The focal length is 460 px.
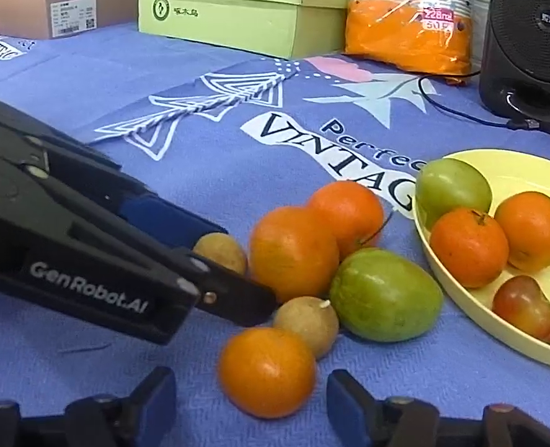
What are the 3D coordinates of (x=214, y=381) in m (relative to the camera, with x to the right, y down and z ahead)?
(-0.022, 0.059, 0.164)

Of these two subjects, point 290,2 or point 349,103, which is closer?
point 349,103

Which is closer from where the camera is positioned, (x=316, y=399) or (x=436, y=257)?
(x=316, y=399)

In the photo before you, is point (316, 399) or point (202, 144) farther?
point (202, 144)

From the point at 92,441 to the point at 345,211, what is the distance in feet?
0.537

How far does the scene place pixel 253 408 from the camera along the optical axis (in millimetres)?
145

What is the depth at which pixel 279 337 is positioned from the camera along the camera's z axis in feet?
0.495

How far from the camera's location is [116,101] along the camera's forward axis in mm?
385

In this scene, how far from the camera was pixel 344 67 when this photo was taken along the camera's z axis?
0.480 m

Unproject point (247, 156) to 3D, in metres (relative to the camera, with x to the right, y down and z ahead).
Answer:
(-0.018, -0.045, 0.307)

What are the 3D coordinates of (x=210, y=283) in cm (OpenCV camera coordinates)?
(-2.2, 2.1, 15.9)

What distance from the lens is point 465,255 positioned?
20.5cm

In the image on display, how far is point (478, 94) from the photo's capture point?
0.457m

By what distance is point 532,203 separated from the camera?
0.217 m

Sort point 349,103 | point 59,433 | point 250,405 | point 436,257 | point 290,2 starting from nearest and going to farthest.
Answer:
point 59,433 → point 250,405 → point 436,257 → point 349,103 → point 290,2

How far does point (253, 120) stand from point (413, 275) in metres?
0.205

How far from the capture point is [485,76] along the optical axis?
40.8 cm

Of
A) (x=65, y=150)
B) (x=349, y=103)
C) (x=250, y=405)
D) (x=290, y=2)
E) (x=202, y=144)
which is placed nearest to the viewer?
(x=250, y=405)

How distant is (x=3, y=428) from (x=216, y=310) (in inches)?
3.97

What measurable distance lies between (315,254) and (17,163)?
0.394 ft

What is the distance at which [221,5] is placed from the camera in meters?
0.513

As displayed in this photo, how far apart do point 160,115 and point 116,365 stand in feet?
0.785

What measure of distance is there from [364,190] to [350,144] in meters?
0.118
